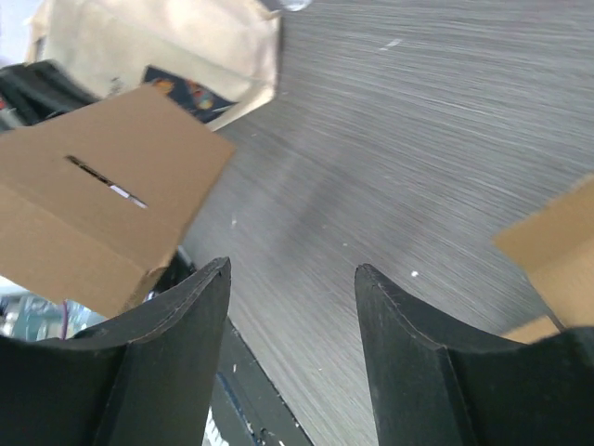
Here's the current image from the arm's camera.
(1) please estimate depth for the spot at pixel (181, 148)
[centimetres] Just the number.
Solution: 22.8
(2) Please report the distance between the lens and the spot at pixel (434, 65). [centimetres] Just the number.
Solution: 33.5
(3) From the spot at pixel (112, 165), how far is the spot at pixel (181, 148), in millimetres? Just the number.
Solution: 58
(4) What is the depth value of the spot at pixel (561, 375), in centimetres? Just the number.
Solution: 3.8
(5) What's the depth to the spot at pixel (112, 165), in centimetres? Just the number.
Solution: 17.6
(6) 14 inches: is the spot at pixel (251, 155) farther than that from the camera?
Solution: yep
